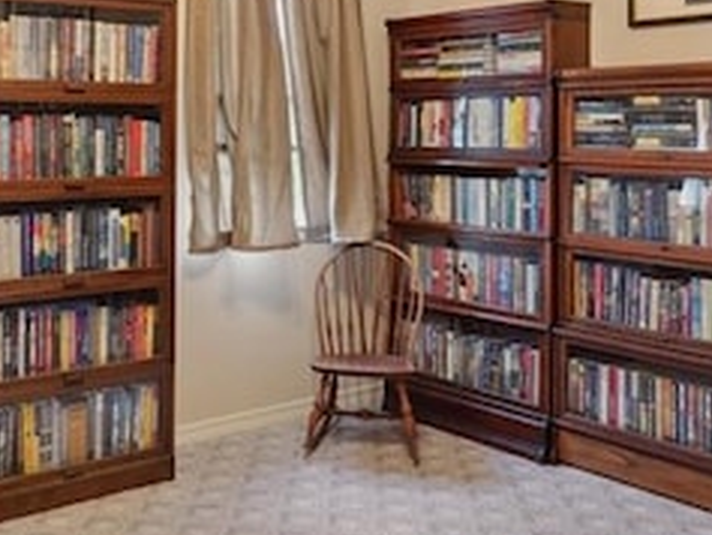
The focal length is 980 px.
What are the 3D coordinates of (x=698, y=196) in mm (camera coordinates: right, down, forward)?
(1194, -272, 3793)

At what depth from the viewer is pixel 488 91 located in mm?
4324

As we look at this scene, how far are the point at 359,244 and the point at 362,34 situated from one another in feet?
3.23

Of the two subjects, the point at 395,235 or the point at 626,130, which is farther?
the point at 395,235

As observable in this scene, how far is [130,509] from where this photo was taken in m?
3.44

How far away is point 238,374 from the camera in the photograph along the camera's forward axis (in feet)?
14.4

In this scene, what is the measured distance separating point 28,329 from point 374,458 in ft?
5.07

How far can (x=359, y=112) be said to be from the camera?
4480mm

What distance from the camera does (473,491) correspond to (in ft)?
12.7

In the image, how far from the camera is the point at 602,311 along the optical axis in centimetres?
409

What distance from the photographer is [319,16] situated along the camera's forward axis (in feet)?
14.3

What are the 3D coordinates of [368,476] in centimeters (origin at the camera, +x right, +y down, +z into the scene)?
(2, 79, 393)

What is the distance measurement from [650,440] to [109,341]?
203cm

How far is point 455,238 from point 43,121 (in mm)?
2001

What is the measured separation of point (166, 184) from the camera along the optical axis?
11.8 feet

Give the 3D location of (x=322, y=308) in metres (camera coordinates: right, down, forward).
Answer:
(-0.17, 0.17, 4.45)

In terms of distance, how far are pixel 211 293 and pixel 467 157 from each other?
1.26 m

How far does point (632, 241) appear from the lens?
3.97 meters

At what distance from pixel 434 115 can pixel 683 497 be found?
1831 millimetres
